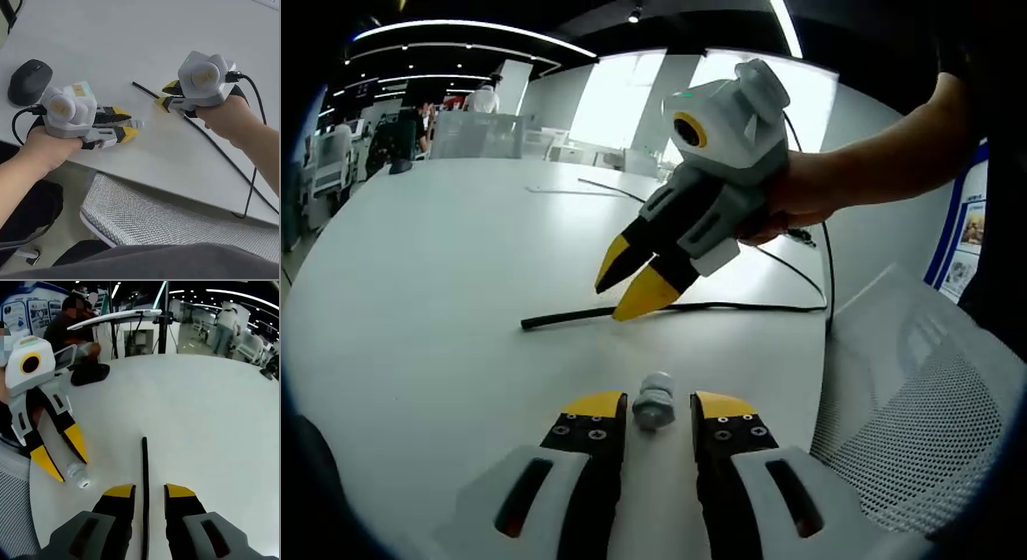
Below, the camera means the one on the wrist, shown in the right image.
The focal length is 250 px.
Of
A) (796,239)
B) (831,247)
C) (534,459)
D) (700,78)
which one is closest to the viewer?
(534,459)

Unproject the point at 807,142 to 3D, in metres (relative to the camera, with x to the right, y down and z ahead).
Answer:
(1.619, -1.512, 1.997)

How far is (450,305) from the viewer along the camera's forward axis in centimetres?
13.5

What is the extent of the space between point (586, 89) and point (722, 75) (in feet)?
10.090

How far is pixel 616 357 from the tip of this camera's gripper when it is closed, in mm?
56

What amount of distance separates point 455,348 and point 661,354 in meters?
0.146

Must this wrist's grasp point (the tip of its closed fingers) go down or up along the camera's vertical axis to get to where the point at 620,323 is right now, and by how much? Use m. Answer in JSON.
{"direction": "up", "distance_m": 0.025}

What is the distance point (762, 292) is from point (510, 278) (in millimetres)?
340

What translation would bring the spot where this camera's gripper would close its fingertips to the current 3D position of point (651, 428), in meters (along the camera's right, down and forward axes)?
(-0.007, 0.022, 0.003)

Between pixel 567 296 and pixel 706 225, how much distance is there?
5.06 inches

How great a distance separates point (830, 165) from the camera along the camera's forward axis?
137mm

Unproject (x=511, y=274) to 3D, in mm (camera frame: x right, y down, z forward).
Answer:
(-135, -7, 197)

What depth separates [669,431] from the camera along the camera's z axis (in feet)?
0.403

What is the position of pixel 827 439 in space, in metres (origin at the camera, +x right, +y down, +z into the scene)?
(0.143, 0.133, 0.139)

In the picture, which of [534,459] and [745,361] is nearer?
[534,459]

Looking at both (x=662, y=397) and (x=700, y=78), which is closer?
(x=662, y=397)

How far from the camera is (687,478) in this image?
3.84 inches

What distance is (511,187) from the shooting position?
44.1 centimetres

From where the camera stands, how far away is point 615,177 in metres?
1.011

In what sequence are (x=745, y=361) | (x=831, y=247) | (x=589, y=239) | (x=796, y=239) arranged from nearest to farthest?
1. (x=745, y=361)
2. (x=589, y=239)
3. (x=796, y=239)
4. (x=831, y=247)

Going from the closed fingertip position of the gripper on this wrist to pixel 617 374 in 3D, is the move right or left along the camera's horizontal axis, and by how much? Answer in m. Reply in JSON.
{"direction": "left", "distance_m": 0.030}

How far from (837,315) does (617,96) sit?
4.641 m

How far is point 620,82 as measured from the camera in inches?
130.32

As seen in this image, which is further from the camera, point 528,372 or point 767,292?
point 767,292

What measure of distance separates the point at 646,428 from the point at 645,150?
3.712 m

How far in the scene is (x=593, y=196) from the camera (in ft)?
1.833

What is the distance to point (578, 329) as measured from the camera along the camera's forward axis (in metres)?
0.173
